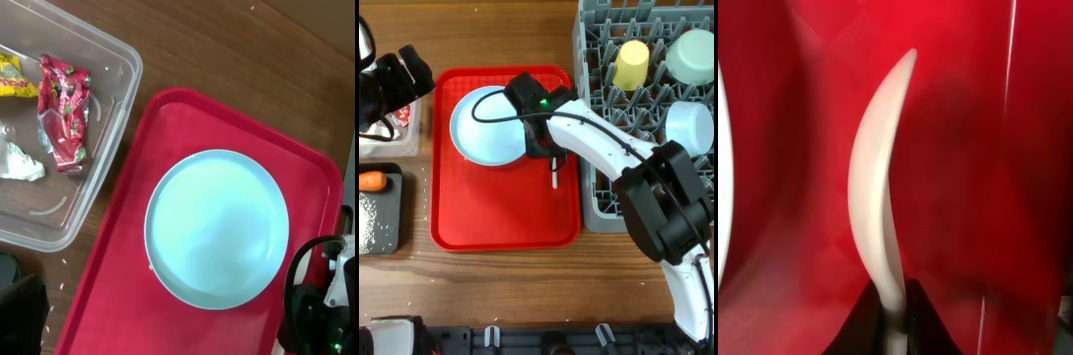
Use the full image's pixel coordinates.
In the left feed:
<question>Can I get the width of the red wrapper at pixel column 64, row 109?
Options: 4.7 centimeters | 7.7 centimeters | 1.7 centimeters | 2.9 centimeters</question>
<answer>4.7 centimeters</answer>
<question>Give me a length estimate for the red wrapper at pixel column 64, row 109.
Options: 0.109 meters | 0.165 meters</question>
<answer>0.109 meters</answer>
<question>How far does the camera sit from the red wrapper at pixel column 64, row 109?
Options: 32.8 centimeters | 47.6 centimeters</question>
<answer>32.8 centimeters</answer>
